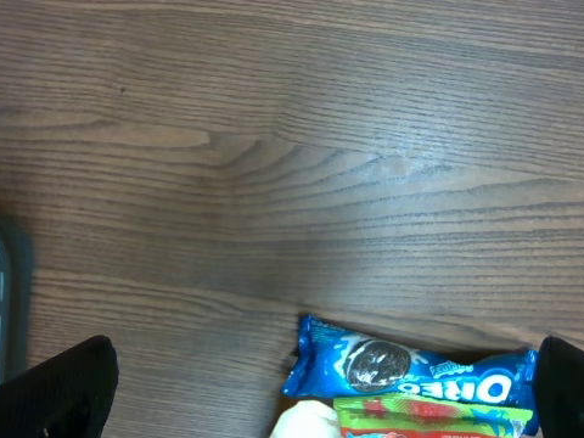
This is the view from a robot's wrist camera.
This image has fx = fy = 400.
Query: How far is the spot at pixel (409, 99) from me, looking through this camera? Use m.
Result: approximately 0.294 metres
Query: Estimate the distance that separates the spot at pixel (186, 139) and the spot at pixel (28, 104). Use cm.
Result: approximately 12.3 centimetres
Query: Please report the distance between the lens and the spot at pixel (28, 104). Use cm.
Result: approximately 31.4 centimetres
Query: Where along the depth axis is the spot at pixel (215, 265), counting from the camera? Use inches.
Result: approximately 12.5 inches
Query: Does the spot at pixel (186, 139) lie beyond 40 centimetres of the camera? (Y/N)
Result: N
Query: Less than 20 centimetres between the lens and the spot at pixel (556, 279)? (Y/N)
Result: N
